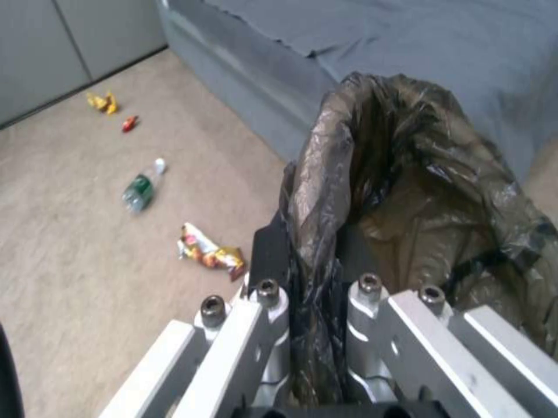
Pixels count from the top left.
Depth estimate for the snack wrapper at (210, 254), please. Measure in centimetres.

69.9 cm.

Depth reading at the dark liner bag at (407, 191) (centimetres)?

19.7 cm.

If you measured straight from the snack wrapper at (210, 254) to the dark liner bag at (407, 191) with a ruler, what would you get (centimetres)?

57.1 cm.

Find the depth of the spot at pixel (117, 44). Measure in centimetres.

137.6 cm.

How far away does the spot at pixel (129, 46) sit from the point where this was shot (centimetres)?

141.2 cm.

